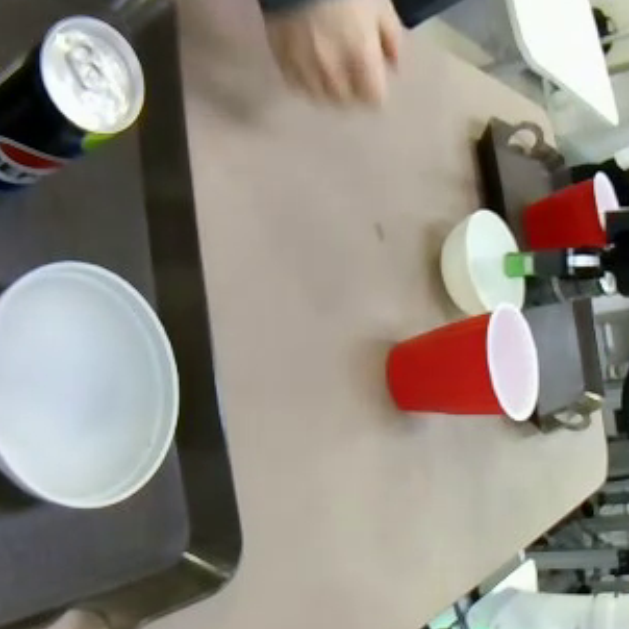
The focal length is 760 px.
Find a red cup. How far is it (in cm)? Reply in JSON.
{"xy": [473, 365], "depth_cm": 62.0}
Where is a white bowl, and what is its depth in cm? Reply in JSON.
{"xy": [71, 390], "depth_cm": 37.2}
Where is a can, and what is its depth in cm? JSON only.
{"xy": [71, 94], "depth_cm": 26.8}
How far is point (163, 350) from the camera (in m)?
0.395
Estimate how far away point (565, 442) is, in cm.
108.7
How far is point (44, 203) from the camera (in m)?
0.388
